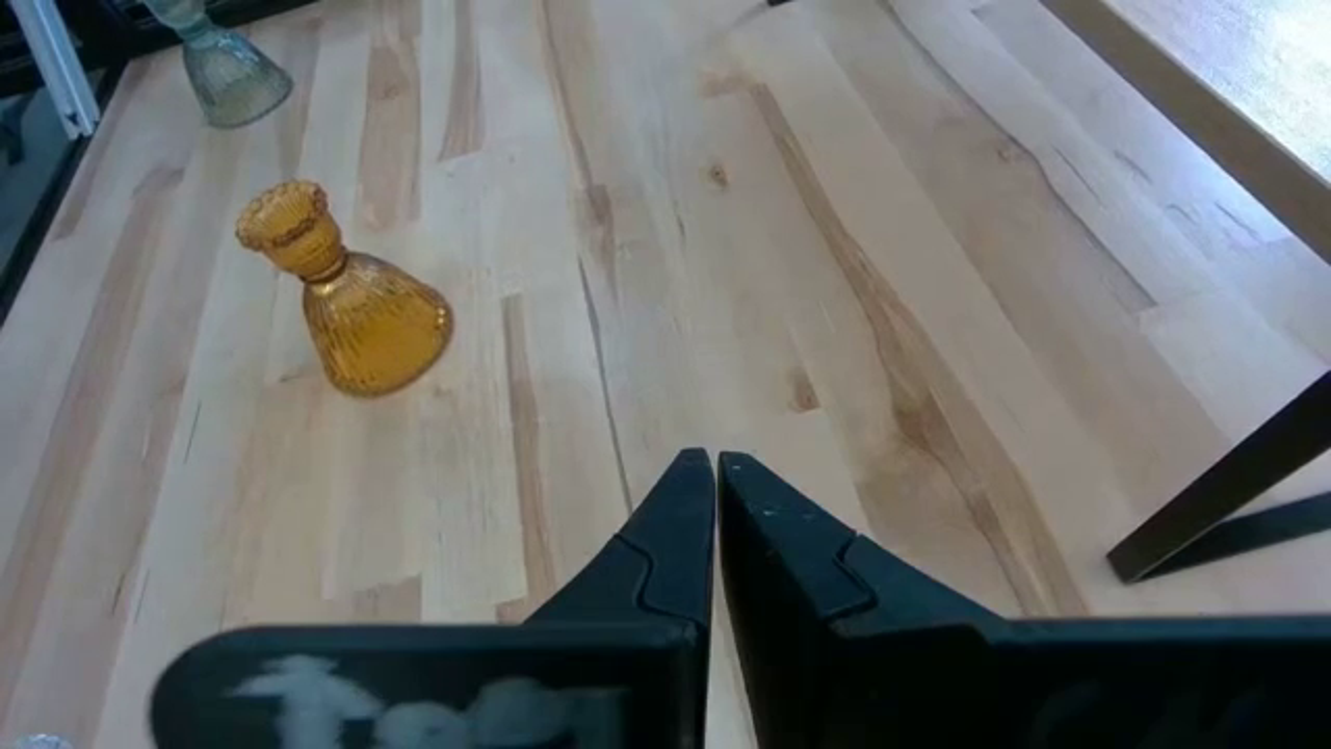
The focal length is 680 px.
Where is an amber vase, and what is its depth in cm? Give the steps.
Position in the image: (377, 315)
Edges: (286, 183), (412, 379)
Apparent size = sqrt((412 - 286)^2 + (379 - 183)^2) = 233 px
Physical size: about 10.1 cm
Depth = focal length * physical size / apparent size = 680 * 10.1 / 233 = 29.5 cm
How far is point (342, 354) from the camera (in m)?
0.32
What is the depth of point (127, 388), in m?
0.36
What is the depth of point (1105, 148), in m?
0.33
